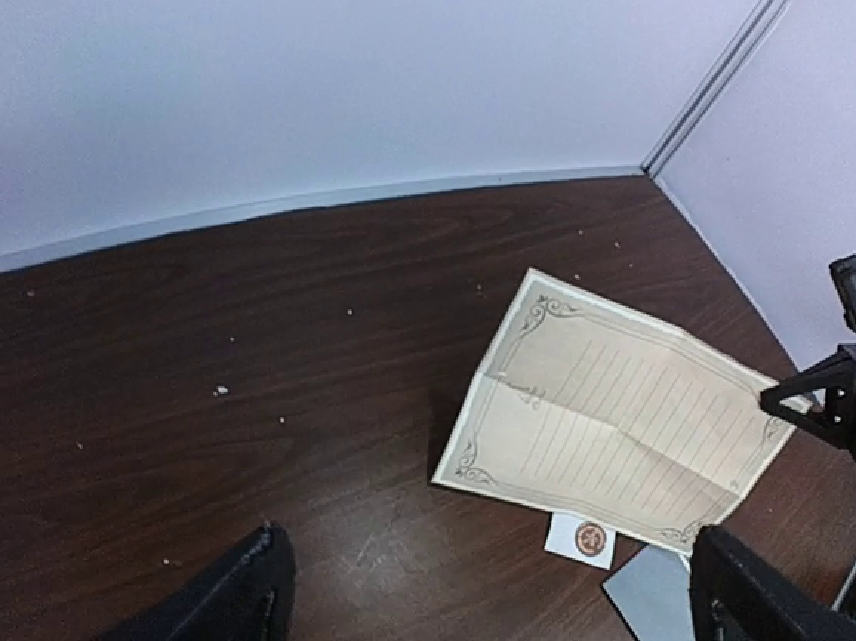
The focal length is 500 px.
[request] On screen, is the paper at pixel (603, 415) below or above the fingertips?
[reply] Above.
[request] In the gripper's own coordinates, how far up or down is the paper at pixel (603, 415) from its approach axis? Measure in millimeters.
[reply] 161 millimeters down.
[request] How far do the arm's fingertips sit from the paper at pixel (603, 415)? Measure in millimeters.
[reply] Approx. 319 millimeters.
